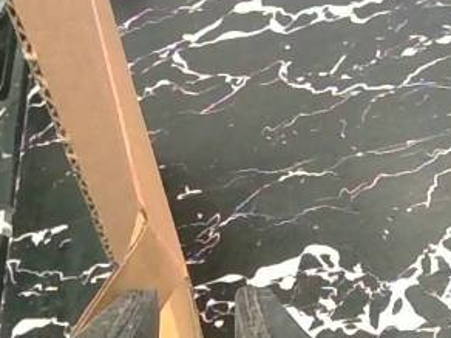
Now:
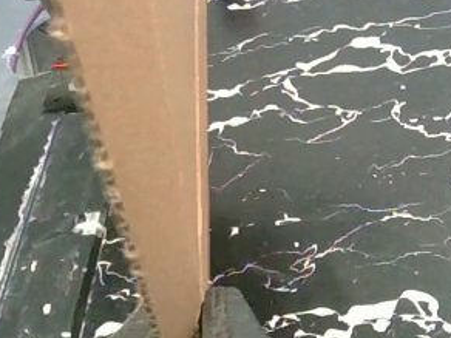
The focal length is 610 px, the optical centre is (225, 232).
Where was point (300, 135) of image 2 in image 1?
[193, 106]
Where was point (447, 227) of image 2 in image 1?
[340, 179]
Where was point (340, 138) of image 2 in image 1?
[232, 104]
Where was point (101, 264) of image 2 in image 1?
[10, 263]
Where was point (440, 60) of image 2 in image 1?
[321, 17]
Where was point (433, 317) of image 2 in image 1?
[335, 268]
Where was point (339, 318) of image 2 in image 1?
[247, 282]
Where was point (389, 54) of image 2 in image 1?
[272, 16]
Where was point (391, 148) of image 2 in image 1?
[282, 109]
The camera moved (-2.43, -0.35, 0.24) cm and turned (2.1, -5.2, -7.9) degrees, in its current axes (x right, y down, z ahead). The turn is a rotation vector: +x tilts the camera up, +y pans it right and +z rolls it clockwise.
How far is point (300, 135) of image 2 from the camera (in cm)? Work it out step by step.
In image 1: (193, 106)
Lens distortion: small
With the camera's turn undone = (193, 106) rotated by (-2.1, 5.2, 7.9) degrees = (264, 130)
Shift in x = 264 - 300 = -36 px
Pixels from centre = 264 - 225 = 39 px
Depth = (focal length · move right - pixels from centre · move ahead) / shift = (610 · (-2.43) - 39 · 0.24) / (-36) = (-1482.3 - 9.36) / (-36) = -1491.66 / (-36) = 41.4 cm
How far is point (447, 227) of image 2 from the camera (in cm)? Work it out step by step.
In image 1: (340, 179)
Lens distortion: small
With the camera's turn undone = (340, 179) rotated by (-2.1, 5.2, 7.9) degrees = (403, 221)
Shift in x = 403 - 447 = -44 px
Pixels from centre = 403 - 225 = 178 px
Depth = (focal length · move right - pixels from centre · move ahead) / shift = (610 · (-2.43) - 178 · 0.24) / (-44) = (-1482.3 - 42.72) / (-44) = -1525.02 / (-44) = 34.7 cm
